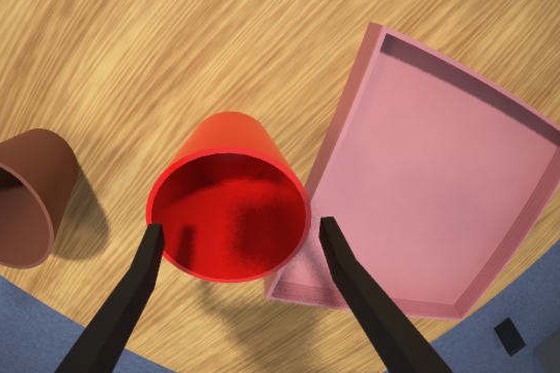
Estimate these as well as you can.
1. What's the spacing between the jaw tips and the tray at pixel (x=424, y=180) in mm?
I estimate 195 mm.
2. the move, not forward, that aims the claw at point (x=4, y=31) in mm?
Translate 171 mm left and 91 mm up.
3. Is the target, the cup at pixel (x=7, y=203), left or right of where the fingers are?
Should be left.
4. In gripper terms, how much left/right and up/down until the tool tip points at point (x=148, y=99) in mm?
Roughly 62 mm left and 28 mm up.
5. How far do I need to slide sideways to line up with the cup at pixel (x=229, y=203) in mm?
Best guess: 7 mm left.
